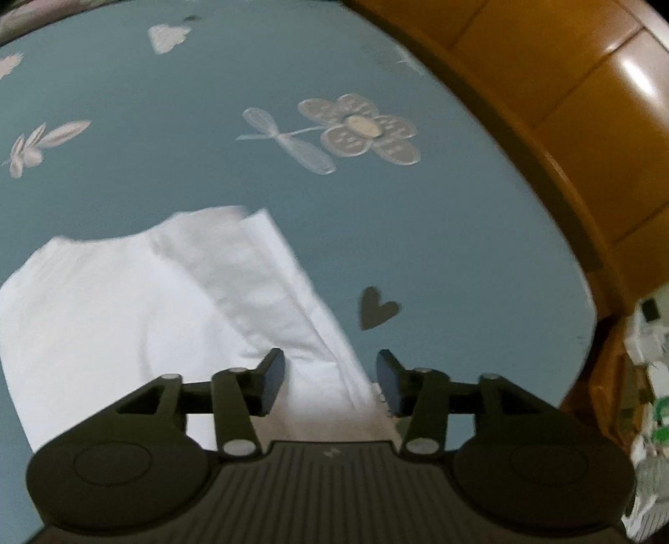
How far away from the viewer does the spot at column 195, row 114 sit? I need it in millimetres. 286
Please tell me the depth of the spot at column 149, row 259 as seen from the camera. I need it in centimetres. 19.9
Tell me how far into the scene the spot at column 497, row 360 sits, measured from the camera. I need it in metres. 0.286
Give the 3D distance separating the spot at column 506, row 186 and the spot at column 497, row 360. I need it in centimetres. 30.6
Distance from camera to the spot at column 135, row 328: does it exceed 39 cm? No.
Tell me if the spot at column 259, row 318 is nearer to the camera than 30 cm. Yes.
